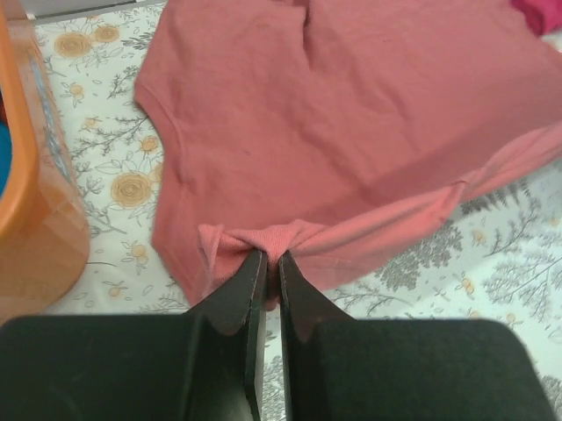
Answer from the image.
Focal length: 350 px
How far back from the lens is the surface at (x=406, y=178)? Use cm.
38.1 centimetres.

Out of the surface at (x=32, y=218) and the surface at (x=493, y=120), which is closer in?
The surface at (x=32, y=218).

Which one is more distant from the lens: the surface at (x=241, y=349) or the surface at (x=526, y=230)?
The surface at (x=526, y=230).

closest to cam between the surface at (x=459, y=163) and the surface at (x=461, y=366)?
The surface at (x=461, y=366).

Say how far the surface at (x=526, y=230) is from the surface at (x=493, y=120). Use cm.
14.6 centimetres.

